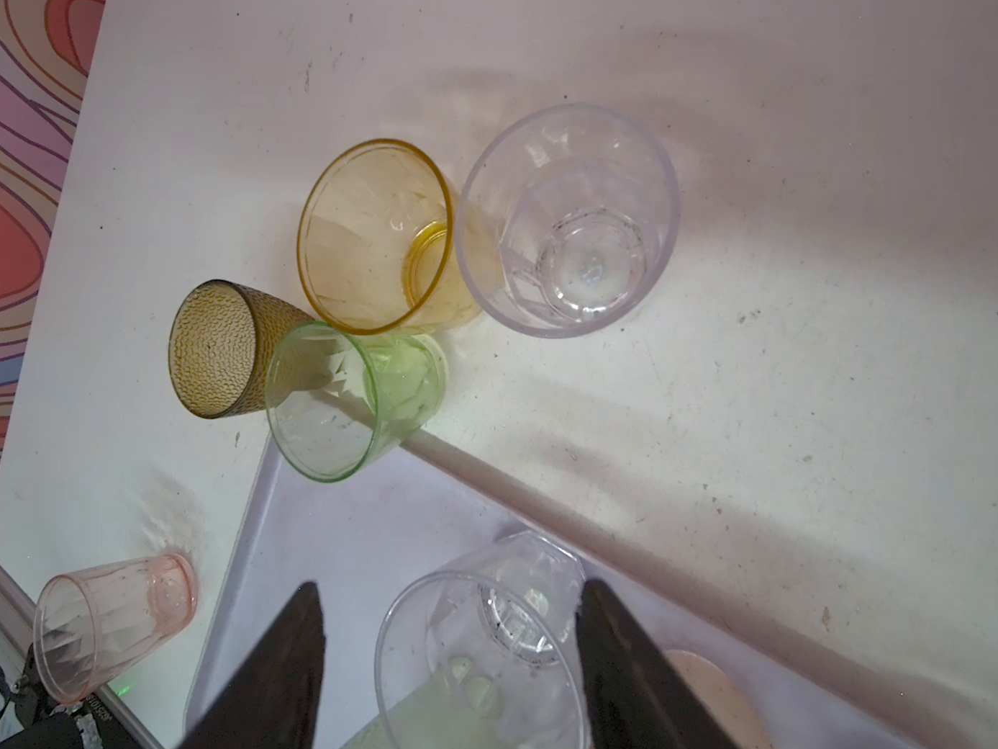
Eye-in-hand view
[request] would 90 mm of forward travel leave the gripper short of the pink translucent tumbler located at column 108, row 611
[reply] yes
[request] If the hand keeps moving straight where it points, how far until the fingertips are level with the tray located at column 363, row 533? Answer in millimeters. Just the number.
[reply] 160
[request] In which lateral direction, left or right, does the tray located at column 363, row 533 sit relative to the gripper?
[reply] left
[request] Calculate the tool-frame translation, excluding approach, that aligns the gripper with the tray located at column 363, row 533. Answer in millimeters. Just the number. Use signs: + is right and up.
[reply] -56, -157
